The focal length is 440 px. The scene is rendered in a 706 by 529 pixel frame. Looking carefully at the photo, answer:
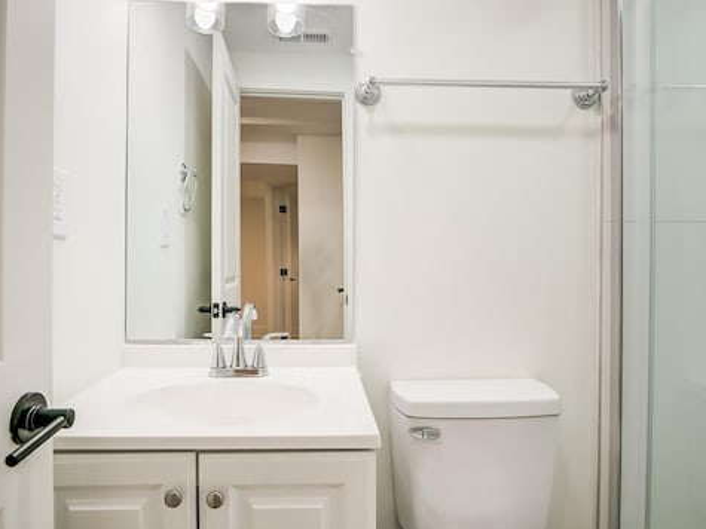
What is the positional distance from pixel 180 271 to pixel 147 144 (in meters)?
0.38

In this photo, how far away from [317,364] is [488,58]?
1.04m

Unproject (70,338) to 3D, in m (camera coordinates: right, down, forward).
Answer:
(-0.64, 0.17, 0.96)

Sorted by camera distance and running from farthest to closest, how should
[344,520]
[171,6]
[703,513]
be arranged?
1. [171,6]
2. [703,513]
3. [344,520]

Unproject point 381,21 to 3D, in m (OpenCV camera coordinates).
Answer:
(0.08, -0.72, 1.30)

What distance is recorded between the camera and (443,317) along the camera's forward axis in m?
1.34

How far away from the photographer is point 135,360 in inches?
48.4

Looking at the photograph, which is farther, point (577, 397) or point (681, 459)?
point (577, 397)

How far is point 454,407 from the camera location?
1.14 meters

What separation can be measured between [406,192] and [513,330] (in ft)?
1.72

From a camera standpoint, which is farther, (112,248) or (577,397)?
(577,397)

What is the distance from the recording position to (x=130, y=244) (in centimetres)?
122

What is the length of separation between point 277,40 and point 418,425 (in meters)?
1.14

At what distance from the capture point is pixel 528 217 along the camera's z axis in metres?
1.36

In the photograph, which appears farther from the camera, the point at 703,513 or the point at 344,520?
the point at 703,513

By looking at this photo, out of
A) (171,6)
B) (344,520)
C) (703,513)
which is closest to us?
(344,520)

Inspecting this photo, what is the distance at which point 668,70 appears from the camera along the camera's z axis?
1146 millimetres

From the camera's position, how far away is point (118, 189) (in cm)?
119

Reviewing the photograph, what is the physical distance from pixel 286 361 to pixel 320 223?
42 centimetres

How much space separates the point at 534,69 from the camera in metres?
1.36

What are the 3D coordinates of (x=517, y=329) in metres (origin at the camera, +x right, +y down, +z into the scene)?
(0.49, 0.19, 1.36)

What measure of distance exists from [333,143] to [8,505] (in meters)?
1.08

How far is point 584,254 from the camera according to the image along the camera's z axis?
1.37m
